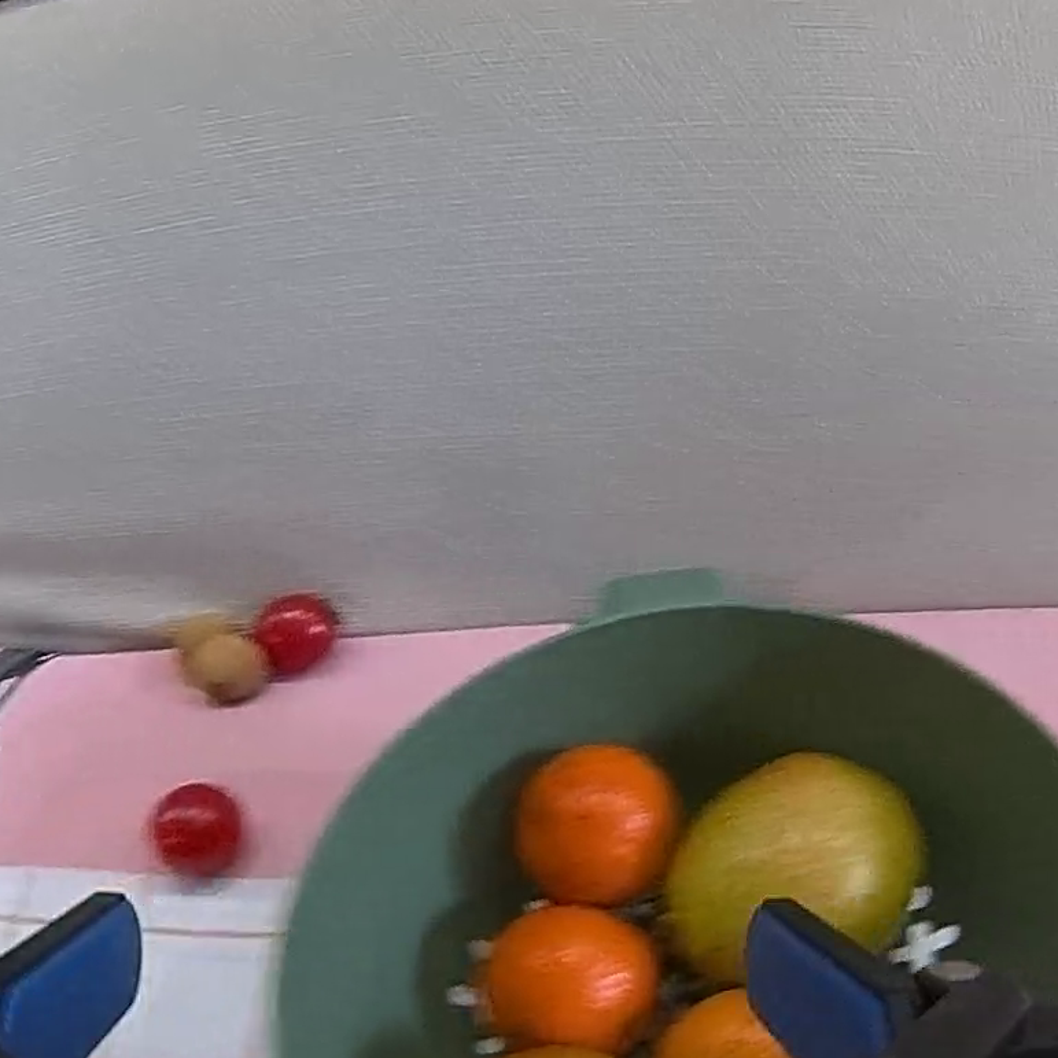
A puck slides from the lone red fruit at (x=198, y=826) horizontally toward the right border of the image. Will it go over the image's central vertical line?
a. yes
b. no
a
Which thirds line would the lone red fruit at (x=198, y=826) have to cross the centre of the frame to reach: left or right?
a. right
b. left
a
